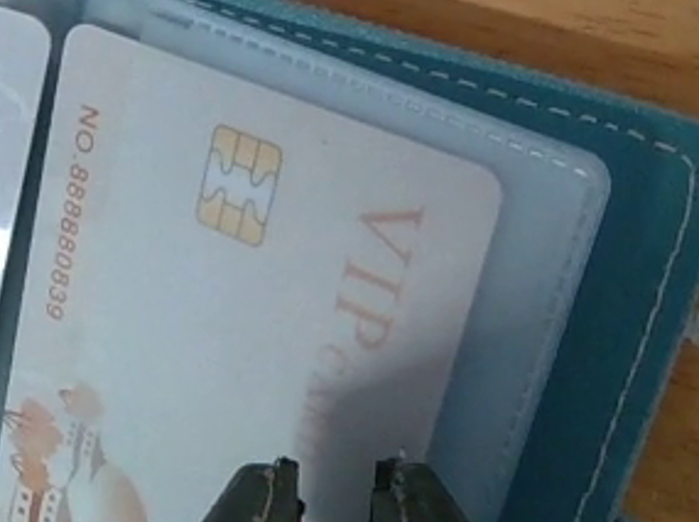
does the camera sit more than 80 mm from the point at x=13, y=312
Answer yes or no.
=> Yes
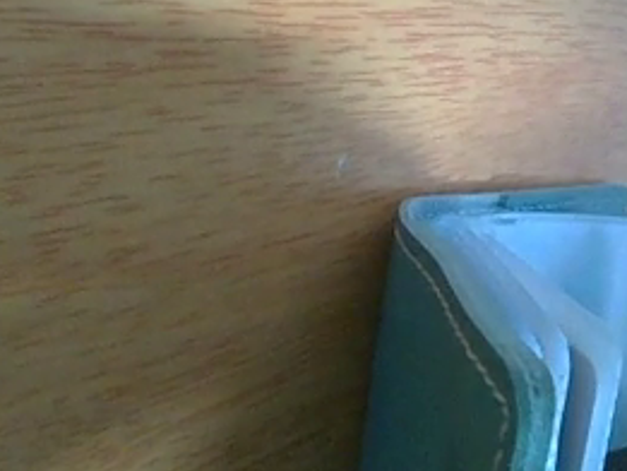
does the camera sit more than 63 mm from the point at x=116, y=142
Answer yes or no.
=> Yes
